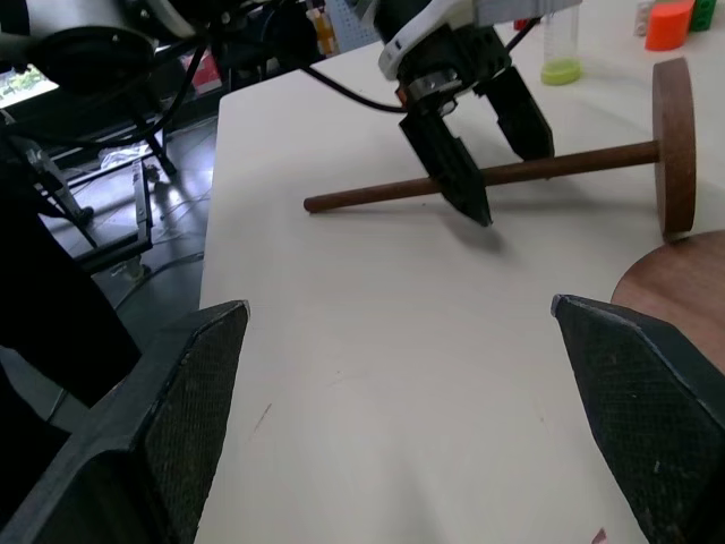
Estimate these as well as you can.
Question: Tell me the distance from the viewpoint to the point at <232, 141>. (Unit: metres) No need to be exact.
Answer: 0.52 m.

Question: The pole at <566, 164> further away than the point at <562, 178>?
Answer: No.

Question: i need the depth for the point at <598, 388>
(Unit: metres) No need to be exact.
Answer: 0.08 m.

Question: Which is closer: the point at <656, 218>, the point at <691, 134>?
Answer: The point at <691, 134>.

